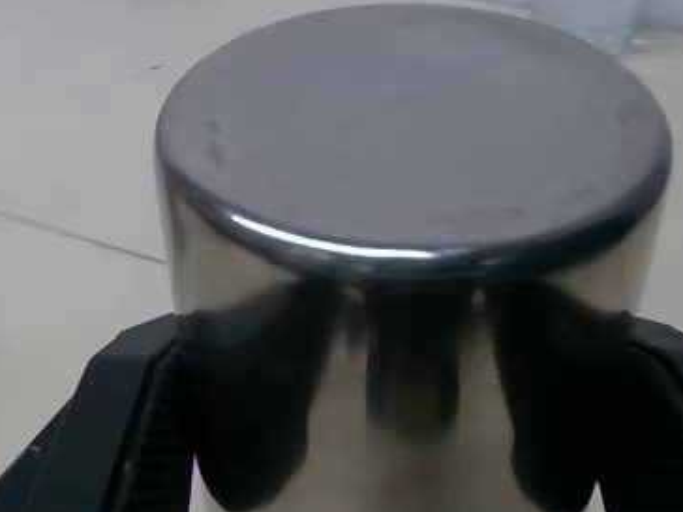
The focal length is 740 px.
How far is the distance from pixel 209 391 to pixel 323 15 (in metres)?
0.051

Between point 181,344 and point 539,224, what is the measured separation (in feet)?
0.128

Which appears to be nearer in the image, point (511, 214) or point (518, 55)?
point (511, 214)

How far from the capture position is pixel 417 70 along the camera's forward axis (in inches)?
3.32

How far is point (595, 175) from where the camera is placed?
68mm

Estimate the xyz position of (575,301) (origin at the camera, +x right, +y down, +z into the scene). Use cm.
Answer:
(2.0, 0.4, 6.5)

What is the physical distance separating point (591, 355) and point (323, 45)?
0.154 feet

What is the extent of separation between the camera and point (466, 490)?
0.238 feet

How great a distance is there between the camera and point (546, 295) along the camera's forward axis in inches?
2.49

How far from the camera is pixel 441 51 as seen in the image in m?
0.088

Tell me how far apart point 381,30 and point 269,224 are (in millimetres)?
41

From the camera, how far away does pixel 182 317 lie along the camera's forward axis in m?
0.076

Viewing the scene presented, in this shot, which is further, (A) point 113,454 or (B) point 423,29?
(B) point 423,29

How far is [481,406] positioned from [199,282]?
0.028m

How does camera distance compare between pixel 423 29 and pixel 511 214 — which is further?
pixel 423 29

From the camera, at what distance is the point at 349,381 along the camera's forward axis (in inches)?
2.58

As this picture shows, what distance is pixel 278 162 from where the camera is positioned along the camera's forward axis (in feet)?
0.227

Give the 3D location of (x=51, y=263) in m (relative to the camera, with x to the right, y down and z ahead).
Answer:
(-0.110, 0.003, 0.275)

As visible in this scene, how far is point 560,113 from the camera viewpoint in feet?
0.251

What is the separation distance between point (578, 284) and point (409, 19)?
47 millimetres

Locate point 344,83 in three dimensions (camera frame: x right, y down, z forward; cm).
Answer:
(0.0, -1.9, 8.2)
